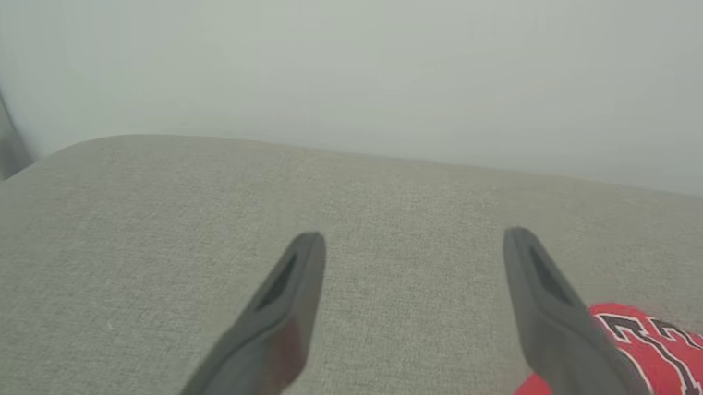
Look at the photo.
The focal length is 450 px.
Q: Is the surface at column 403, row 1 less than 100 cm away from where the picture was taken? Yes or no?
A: Yes.
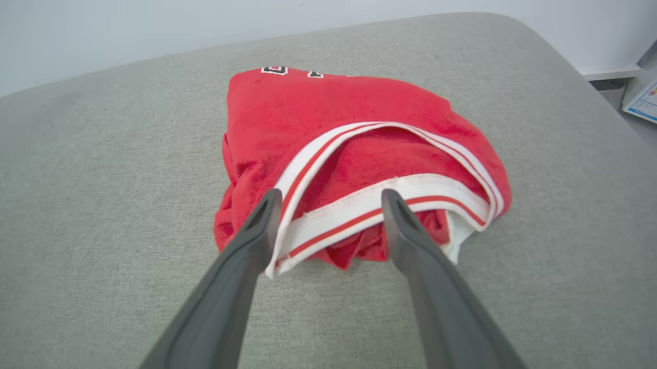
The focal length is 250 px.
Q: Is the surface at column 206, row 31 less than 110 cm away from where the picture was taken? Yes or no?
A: Yes.
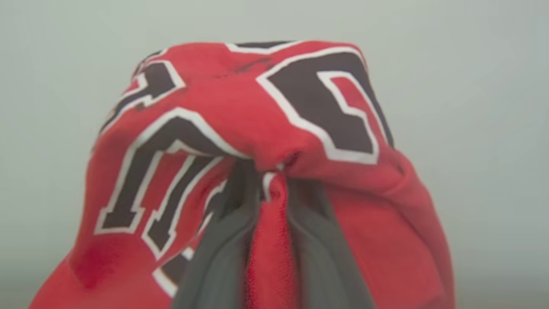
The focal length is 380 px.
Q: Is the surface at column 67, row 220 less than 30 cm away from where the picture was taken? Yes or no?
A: No.
